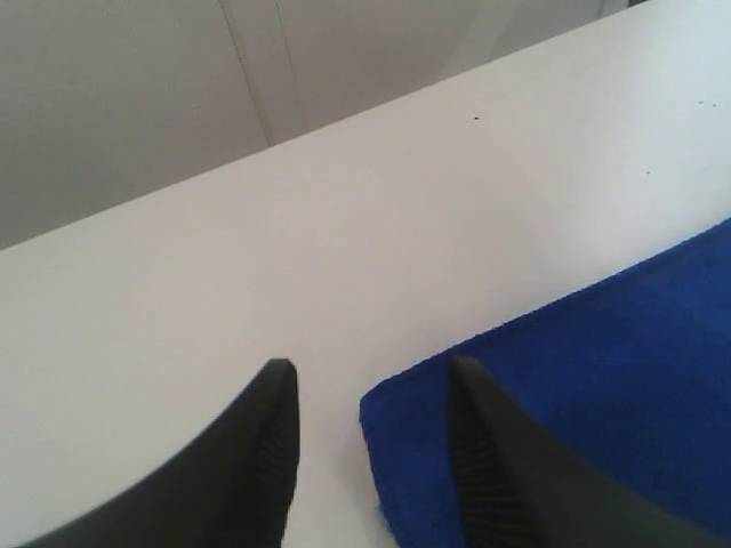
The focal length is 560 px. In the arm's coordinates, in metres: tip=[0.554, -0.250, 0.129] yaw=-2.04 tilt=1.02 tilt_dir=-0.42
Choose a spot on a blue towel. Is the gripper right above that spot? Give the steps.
Blue towel: pixel (618, 365)
Where the gripper would land: (389, 515)
Gap right in the picture ≈ 0.090 m
Gap up in the picture ≈ 0.051 m
Picture right, in the arm's axes = (cos(yaw), sin(yaw)) = (cos(-2.04), sin(-2.04)) = (-0.452, -0.892)
Picture up, in the arm's axes = (-sin(yaw), cos(yaw)) = (0.892, -0.452)
Move = gap right × picture right + gap up × picture up = 0.090 × (-0.452, -0.892) + 0.051 × (0.892, -0.452) = (0.005, -0.103) m
Goal = tip + move = (0.554, -0.250) + (0.005, -0.103) = (0.559, -0.353) m
Distance to move = √(0.005² + (-0.103)²) = 0.103 m
Lined up (within 0.02 m)? 0.103 ≥ 0.02, so no
